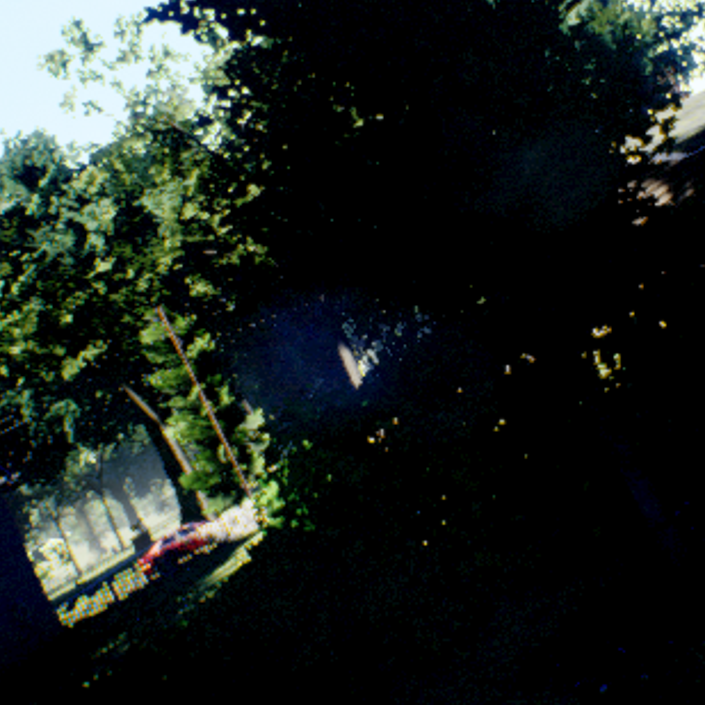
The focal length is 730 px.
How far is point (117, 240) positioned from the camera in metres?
61.3

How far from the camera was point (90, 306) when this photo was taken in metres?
64.3

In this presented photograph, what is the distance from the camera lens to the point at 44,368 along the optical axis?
6084 centimetres

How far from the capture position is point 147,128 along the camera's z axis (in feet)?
101

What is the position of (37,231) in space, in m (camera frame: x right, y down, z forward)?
(-25.54, -10.30, 63.64)

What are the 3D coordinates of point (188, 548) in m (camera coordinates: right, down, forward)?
(-7.32, 8.83, 36.67)

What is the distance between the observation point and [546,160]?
236 inches

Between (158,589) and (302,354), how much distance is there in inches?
1682

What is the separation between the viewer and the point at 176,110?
3176 centimetres

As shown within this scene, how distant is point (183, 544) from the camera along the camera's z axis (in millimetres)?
36673

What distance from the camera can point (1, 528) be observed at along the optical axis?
30.6 m

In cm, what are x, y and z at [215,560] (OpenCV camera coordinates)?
(-544, 842, 3286)

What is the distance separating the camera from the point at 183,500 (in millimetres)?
71477

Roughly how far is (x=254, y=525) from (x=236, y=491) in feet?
64.4
